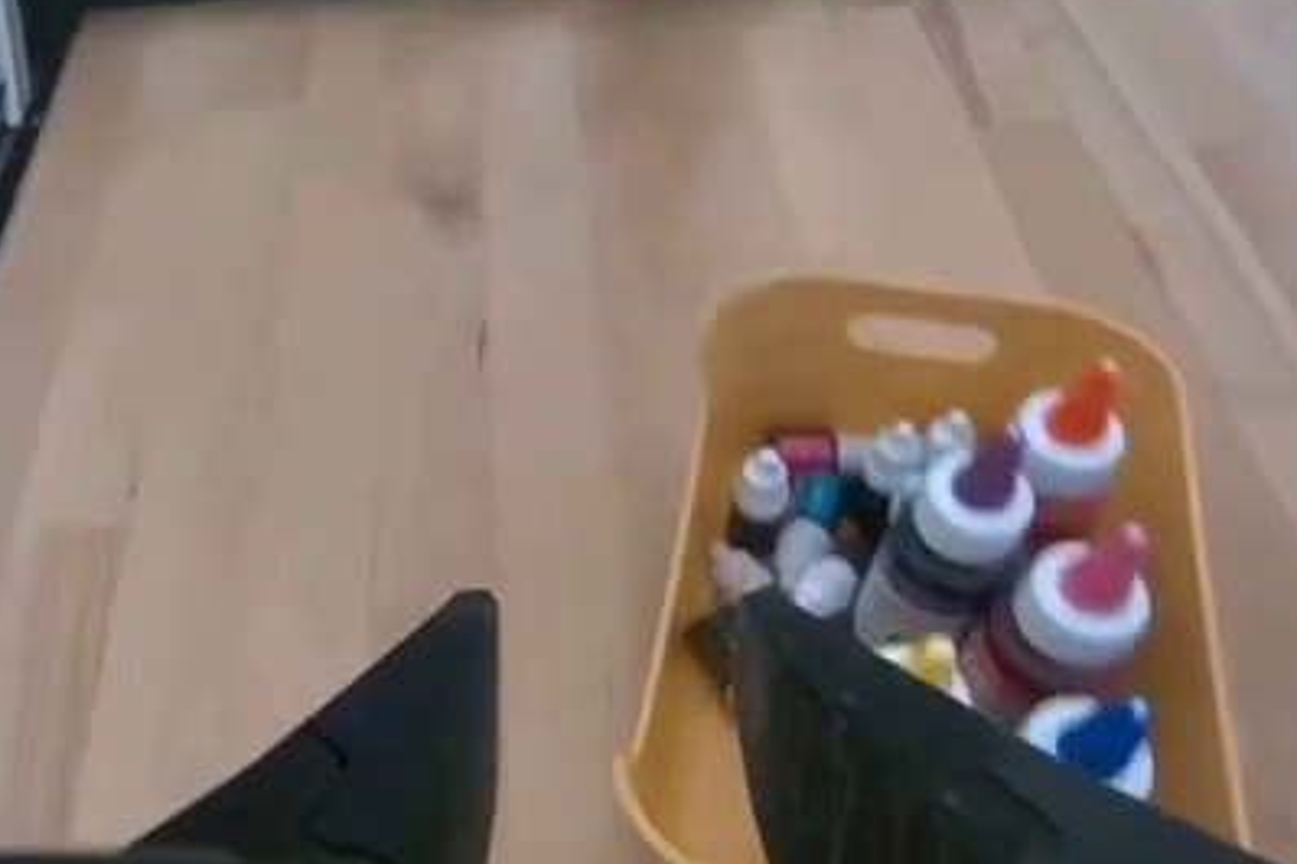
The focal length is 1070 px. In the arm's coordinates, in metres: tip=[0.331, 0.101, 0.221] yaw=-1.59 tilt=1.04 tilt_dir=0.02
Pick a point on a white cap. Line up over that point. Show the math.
White cap: pixel (1083, 601)
Spot straight below the gripper: below the picture
Gap right in the picture ≈ 0.117 m
Gap up in the picture ≈ 0.084 m
Picture right, in the arm's axes = (cos(yaw), sin(yaw)) = (cos(-1.59), sin(-1.59)) = (-0.019, -1.000)
Picture up, in the arm's axes = (-sin(yaw), cos(yaw)) = (1.000, -0.019)
Move = gap right * picture right + gap up * picture up = 0.117 * (-0.019, -1.000) + 0.084 * (1.000, -0.019) = (0.082, -0.119) m
Goal = tip + move = (0.331, 0.101) + (0.082, -0.119) = (0.413, -0.018) m
Distance to move = sqrt(0.082^2 + (-0.119)^2) = 0.145 m
Lined up to begin with (within 0.02 m)? 0.145 >= 0.02, so no
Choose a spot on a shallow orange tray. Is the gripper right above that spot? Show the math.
Shallow orange tray: pixel (839, 353)
Spot straight below the gripper: below the picture
Gap right in the picture ≈ 0.091 m
Gap up in the picture ≈ 0.212 m
Picture right, in the arm's axes = (cos(yaw), sin(yaw)) = (cos(-1.59), sin(-1.59)) = (-0.019, -1.000)
Picture up, in the arm's axes = (-sin(yaw), cos(yaw)) = (1.000, -0.019)
Move = gap right * picture right + gap up * picture up = 0.091 * (-0.019, -1.000) + 0.212 * (1.000, -0.019) = (0.210, -0.095) m
Goal = tip + move = (0.331, 0.101) + (0.210, -0.095) = (0.541, 0.006) m
Distance to move = sqrt(0.210^2 + (-0.095)^2) = 0.230 m
Lined up (within 0.02 m)? 0.230 >= 0.02, so no
